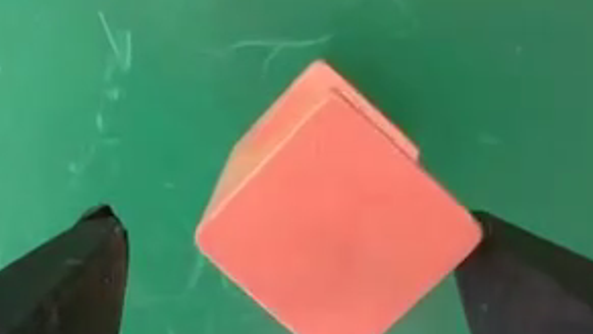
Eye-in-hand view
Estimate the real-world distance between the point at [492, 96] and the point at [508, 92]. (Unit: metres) Around 0.005 metres.
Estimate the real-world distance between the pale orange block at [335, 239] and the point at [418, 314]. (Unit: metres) Around 0.110 metres.
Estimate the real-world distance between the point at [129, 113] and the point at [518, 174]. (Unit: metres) Around 0.110 metres.
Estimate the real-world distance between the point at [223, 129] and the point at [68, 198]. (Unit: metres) Around 0.049 metres.
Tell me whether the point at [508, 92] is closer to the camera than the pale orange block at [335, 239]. No.
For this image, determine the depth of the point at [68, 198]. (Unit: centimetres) Around 18.6 centimetres.
